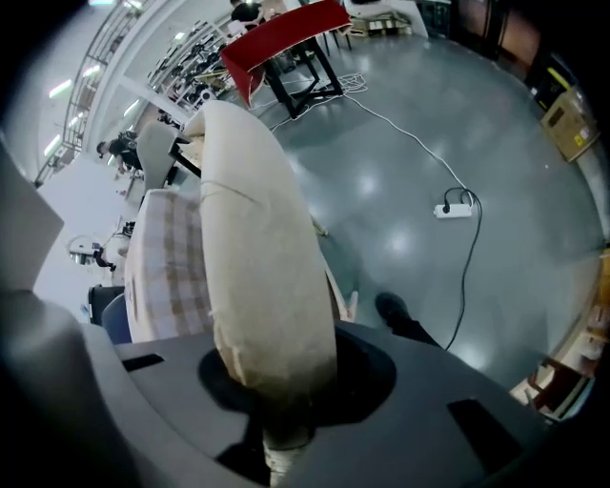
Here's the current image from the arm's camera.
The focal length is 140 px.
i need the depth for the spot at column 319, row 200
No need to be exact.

774 mm

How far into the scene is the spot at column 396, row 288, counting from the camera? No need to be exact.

569 mm

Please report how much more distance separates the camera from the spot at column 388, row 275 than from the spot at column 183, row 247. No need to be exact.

292 mm

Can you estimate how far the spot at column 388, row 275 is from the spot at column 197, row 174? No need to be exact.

942 mm

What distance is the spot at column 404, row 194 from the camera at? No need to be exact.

598 mm

